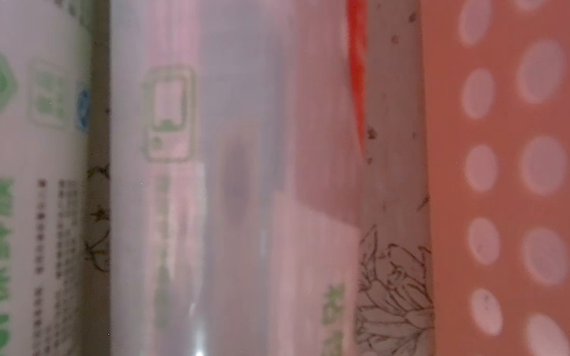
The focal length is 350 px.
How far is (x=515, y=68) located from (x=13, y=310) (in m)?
0.100

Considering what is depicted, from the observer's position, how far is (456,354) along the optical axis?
9.8 cm

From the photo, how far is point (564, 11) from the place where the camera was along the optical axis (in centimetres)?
7.0

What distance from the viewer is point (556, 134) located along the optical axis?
0.071m

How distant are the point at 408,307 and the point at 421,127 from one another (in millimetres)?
48

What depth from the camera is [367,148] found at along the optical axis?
0.104 metres

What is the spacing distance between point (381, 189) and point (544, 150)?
0.125ft

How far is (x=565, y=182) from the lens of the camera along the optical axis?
70 mm

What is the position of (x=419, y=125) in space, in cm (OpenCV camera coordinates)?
(3.6, -1.3, 10.7)

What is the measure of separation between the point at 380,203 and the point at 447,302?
3.0cm

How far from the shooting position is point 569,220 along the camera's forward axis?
7.0cm

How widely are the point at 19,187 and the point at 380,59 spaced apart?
9.2 centimetres

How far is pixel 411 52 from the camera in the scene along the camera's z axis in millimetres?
106

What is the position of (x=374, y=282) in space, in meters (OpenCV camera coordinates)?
(0.025, 0.028, 0.104)

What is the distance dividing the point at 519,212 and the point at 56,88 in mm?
91

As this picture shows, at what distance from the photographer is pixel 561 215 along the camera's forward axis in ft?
0.232

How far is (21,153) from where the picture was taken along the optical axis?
5.1 centimetres

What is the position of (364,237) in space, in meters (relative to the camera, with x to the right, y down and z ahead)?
(0.022, 0.016, 0.103)
